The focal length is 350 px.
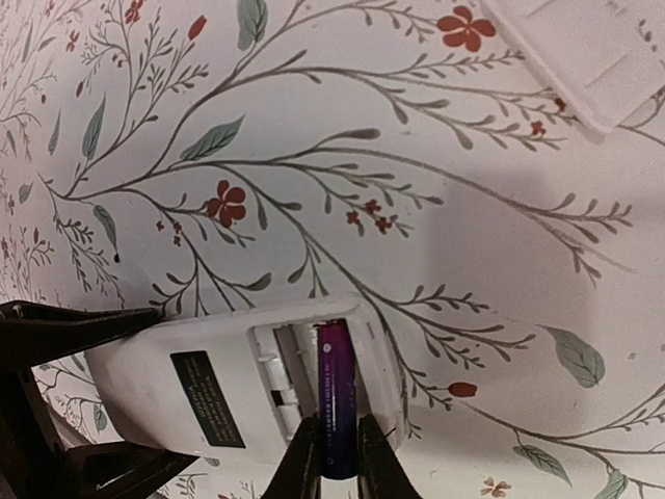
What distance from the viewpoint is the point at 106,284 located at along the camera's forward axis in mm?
143

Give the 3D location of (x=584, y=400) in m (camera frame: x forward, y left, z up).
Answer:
(0.080, -0.074, -0.045)

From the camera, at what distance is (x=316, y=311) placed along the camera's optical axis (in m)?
0.091

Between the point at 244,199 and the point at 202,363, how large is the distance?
5.3 centimetres

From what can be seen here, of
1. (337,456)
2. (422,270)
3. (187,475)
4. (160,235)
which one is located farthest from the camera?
(187,475)

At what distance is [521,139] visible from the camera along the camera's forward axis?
3.04 inches

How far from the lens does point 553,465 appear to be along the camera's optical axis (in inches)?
3.37

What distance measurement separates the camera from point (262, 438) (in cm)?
10.0

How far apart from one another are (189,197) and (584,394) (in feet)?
0.465

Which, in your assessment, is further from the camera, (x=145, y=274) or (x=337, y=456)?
(x=145, y=274)

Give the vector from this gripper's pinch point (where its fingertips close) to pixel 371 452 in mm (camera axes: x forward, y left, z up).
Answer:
(-23, -7, 6)

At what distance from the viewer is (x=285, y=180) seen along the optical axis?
0.102m

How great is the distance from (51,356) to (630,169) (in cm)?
18.2

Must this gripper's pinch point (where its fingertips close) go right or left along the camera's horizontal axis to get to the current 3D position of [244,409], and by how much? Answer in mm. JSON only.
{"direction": "left", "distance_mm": 29}

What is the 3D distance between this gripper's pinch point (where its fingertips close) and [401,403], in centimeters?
2.0

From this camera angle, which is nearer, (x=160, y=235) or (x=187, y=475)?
(x=160, y=235)

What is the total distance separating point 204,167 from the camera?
11.1 centimetres

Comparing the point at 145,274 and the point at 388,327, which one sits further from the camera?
the point at 145,274

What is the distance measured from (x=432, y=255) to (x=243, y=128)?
0.068 meters

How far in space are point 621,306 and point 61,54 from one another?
270mm

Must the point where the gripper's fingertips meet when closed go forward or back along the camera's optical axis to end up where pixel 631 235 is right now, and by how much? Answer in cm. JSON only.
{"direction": "back", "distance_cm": 2.3}

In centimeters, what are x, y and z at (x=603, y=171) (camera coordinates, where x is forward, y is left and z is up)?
(7.1, -6.8, 1.9)

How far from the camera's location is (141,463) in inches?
4.88

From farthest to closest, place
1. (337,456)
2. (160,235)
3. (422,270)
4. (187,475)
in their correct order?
(187,475) > (160,235) > (422,270) > (337,456)

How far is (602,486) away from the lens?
0.080 m

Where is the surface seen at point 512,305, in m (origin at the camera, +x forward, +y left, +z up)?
(0.085, -0.047, -0.015)

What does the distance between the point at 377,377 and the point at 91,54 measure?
0.186 meters
